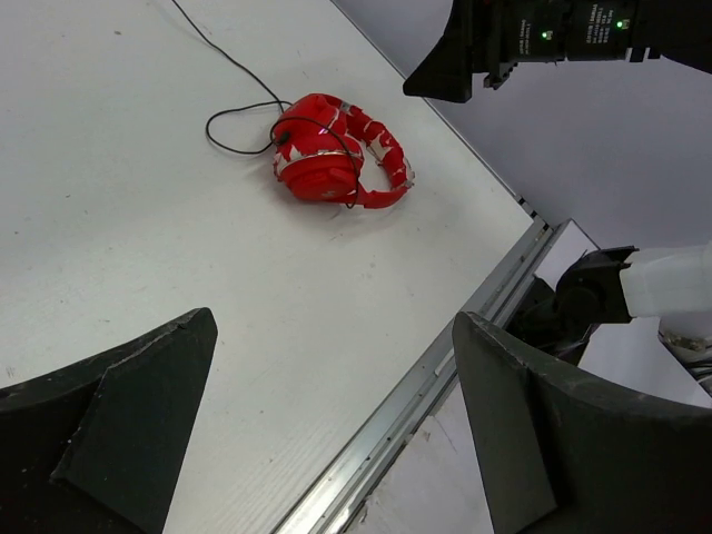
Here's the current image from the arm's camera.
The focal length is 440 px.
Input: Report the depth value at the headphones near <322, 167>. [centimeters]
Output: Looks like 42.9 centimeters.
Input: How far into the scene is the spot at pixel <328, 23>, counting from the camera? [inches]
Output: It's roughly 27.0 inches from the lens.
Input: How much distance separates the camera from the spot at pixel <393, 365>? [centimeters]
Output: It's roughly 43.7 centimeters from the lens.
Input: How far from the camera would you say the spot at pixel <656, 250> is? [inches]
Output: It's roughly 16.8 inches from the lens.
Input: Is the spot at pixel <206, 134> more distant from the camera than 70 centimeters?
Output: no
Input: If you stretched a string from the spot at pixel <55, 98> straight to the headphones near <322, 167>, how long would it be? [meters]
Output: Around 0.254 meters, point to point.
